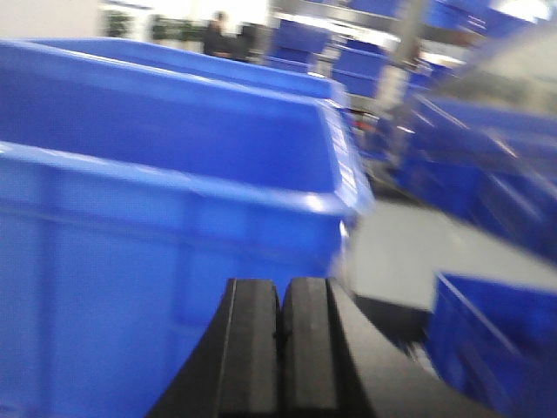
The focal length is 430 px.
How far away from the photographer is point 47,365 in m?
0.229

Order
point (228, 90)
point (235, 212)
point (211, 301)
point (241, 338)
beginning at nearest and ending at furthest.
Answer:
point (241, 338)
point (235, 212)
point (211, 301)
point (228, 90)

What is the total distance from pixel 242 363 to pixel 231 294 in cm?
2.4

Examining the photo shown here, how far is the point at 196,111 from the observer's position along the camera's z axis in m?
0.483

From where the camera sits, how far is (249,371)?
0.253 ft

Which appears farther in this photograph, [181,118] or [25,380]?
[181,118]

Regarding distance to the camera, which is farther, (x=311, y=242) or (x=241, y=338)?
(x=311, y=242)

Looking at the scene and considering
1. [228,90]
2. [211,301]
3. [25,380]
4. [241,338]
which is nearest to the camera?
[241,338]

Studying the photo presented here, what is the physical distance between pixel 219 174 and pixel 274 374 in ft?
1.440

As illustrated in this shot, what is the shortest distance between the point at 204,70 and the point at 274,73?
13.4 cm

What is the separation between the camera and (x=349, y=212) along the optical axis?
0.217 metres

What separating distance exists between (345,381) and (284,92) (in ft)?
2.485

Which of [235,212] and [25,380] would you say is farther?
[25,380]

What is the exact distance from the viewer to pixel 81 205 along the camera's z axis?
0.191 metres

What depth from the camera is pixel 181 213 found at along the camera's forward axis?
190mm

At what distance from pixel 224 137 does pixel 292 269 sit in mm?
317

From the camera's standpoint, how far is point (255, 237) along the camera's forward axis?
0.194 meters

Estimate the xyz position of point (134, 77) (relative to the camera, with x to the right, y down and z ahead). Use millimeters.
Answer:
(-158, -129, 473)

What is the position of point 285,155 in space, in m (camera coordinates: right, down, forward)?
(0.009, -0.046, 0.495)

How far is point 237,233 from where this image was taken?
193mm

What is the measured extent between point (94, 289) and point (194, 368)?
0.151m

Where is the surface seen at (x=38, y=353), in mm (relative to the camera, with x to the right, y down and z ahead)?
(-125, 83, 225)

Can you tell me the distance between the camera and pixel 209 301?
209mm
